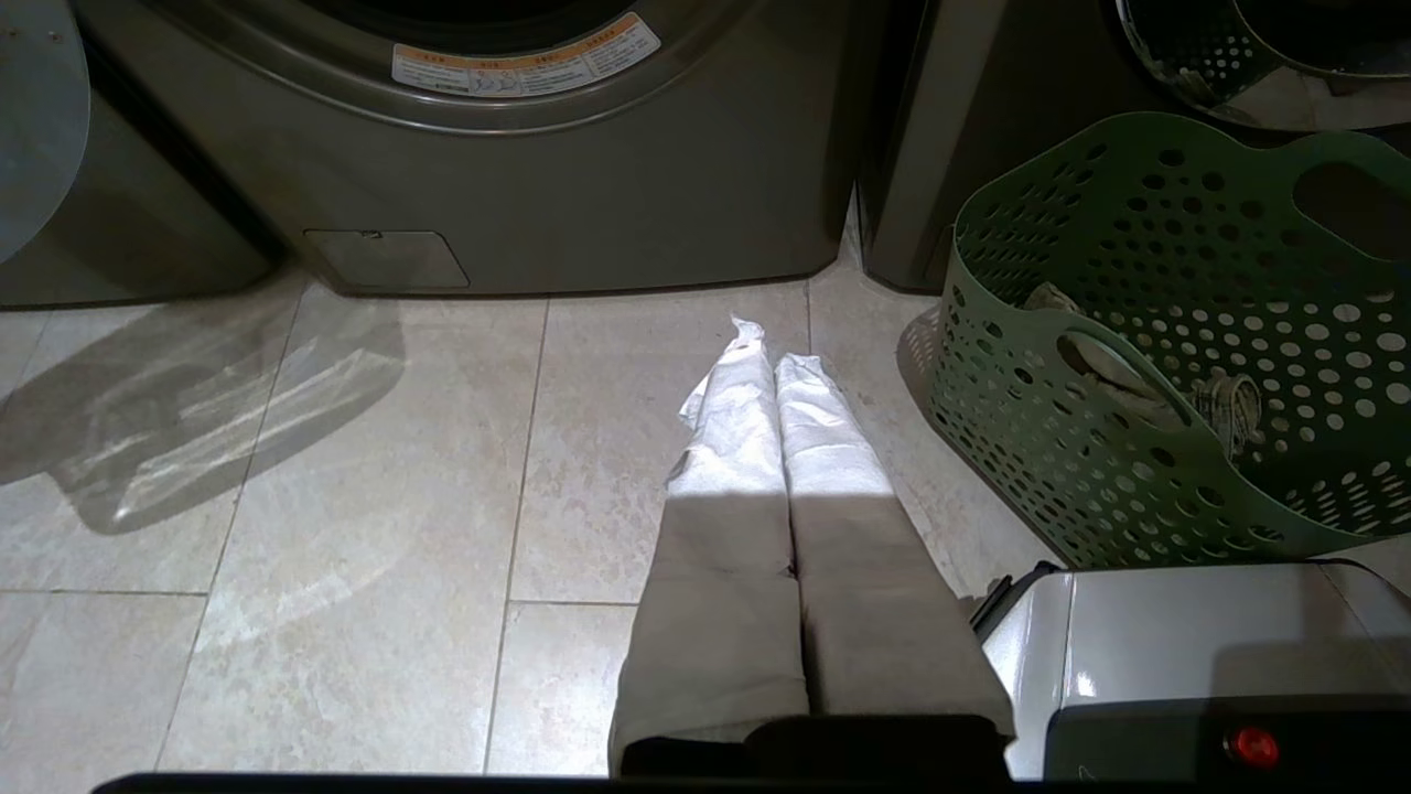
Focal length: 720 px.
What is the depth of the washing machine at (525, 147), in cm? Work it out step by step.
Real span ~ 63.1 cm
Edges: (203, 147), (859, 147)
Span in the image = 859 - 203 = 656 px
Distance = focal length * real span / span in the image = 720 * 63.1 / 656 = 69.3 cm
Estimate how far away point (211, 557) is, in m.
0.796
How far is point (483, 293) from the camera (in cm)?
89.8
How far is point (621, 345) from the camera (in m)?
0.891
